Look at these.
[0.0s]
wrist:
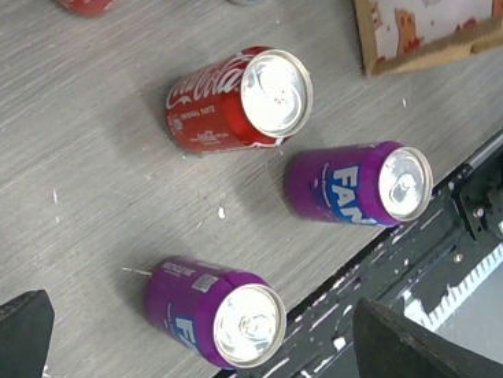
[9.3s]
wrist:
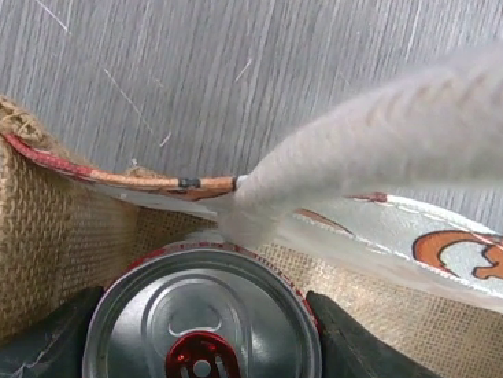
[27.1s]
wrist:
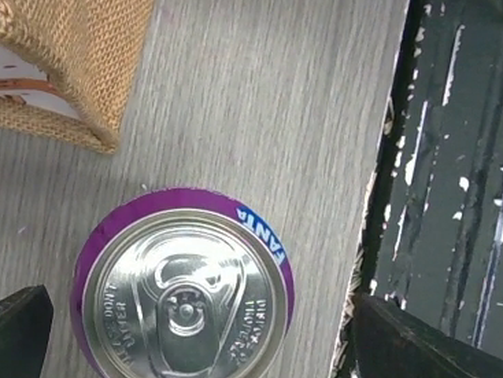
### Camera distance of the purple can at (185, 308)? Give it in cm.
About 13.6 cm

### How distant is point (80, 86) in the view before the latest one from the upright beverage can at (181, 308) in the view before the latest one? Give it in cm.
About 16.8 cm

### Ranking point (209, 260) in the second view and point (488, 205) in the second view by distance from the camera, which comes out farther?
Point (488, 205) in the second view

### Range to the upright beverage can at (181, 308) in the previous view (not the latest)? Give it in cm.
About 10.9 cm

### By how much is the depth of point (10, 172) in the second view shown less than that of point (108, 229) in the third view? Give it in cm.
4.9 cm

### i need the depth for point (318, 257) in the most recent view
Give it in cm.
About 26.3 cm

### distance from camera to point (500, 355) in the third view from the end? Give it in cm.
About 65.1 cm

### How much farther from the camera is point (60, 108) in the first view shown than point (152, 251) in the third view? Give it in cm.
25.2 cm

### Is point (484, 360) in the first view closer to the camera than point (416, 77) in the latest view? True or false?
True

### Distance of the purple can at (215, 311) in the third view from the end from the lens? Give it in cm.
About 32.5 cm

